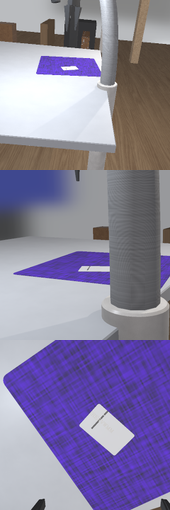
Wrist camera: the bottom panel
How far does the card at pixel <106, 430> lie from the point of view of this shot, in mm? About 335 mm.
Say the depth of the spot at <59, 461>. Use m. About 0.366 m.
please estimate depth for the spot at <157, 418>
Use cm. About 31.7 cm.
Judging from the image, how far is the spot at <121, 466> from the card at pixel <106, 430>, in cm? About 7.6 cm.
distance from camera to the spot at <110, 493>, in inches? About 14.6 in.
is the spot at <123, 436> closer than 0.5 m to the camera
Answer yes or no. Yes.
